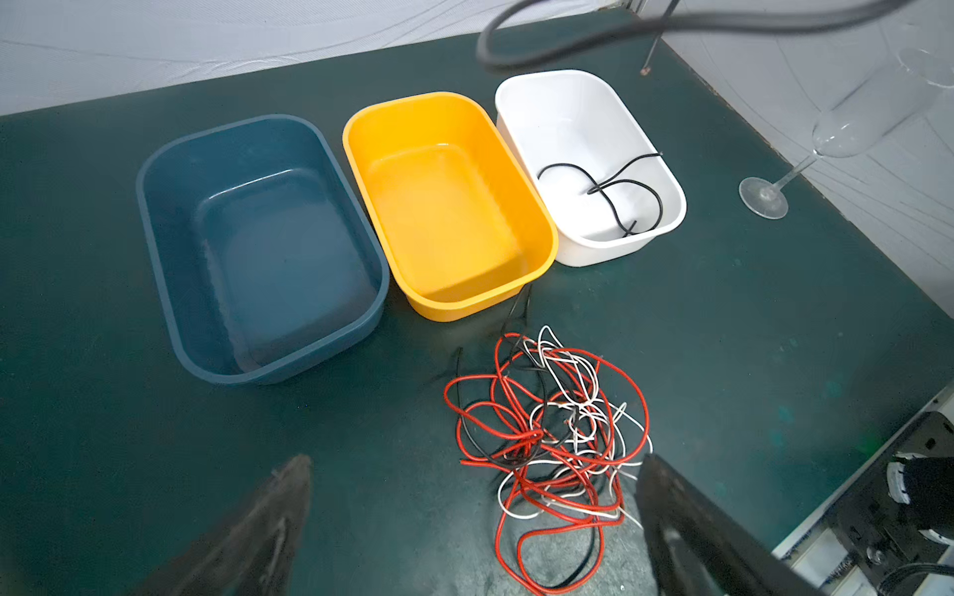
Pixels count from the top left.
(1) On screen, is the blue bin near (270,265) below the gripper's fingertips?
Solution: no
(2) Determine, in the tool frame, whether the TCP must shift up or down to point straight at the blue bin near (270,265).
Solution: down
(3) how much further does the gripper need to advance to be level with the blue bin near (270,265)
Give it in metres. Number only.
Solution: 0.252
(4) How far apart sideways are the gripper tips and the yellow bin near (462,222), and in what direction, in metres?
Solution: 0.012 left
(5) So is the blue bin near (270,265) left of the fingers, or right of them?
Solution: left
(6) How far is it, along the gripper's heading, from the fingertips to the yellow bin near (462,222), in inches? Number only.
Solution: 12.6
